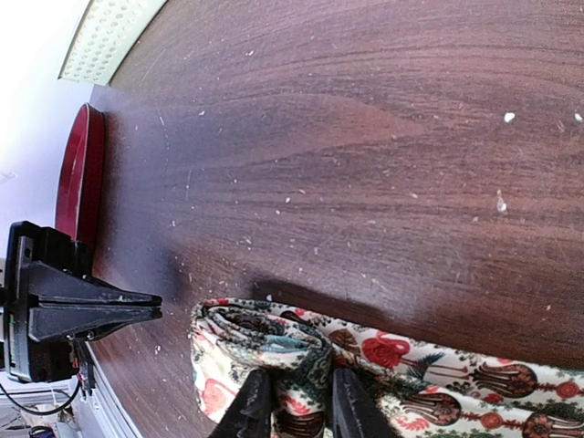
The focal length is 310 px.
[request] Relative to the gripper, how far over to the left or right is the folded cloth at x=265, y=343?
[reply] Best guess: 0.011 m to the left.
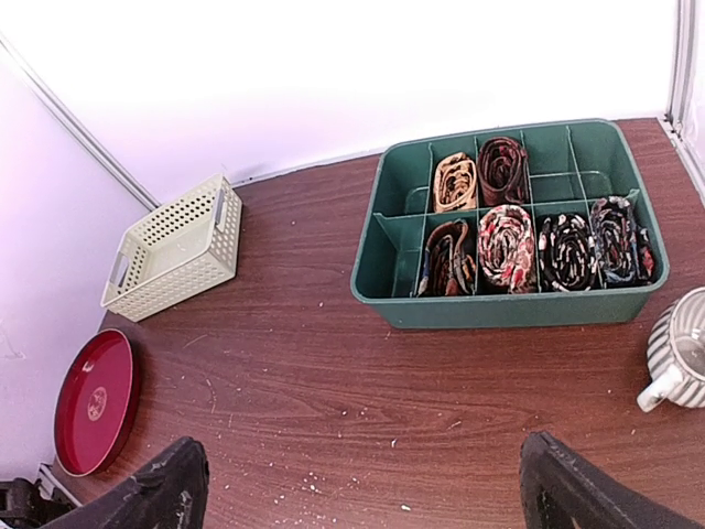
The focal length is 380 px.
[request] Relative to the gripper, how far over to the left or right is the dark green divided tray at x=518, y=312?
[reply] Best guess: 0.148 m to the right.
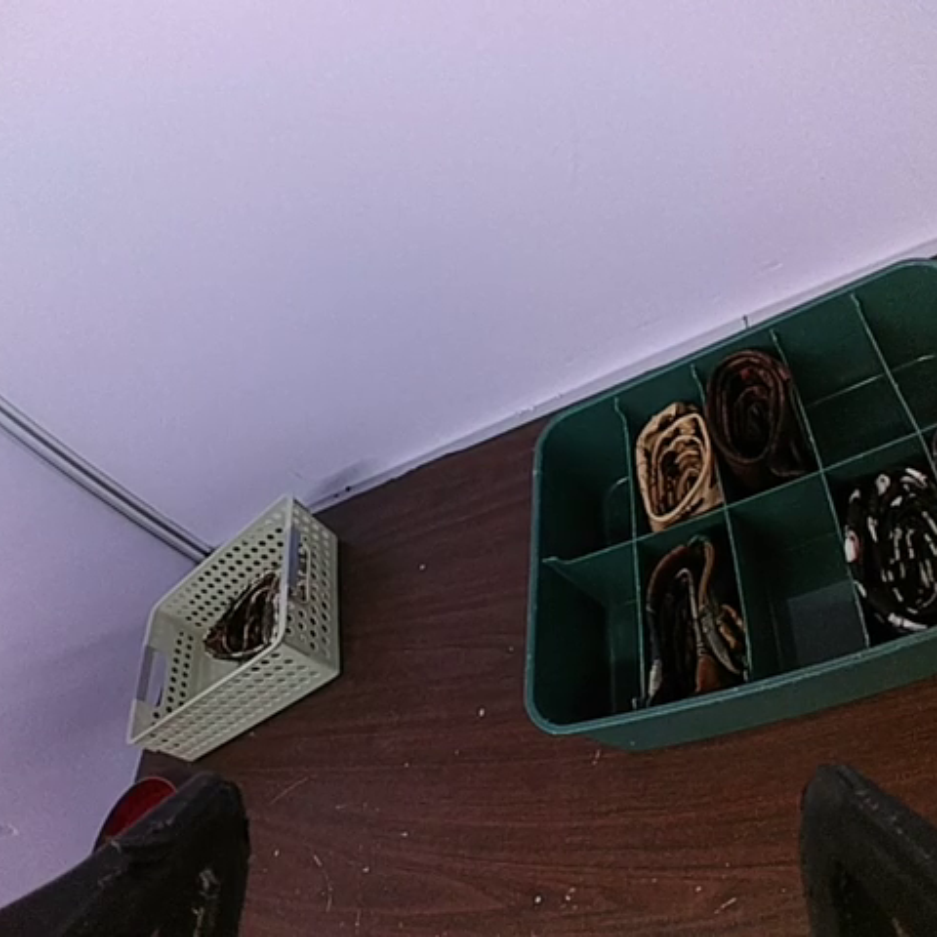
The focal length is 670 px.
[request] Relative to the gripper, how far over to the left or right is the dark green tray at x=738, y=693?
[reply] Best guess: 0.101 m to the right.
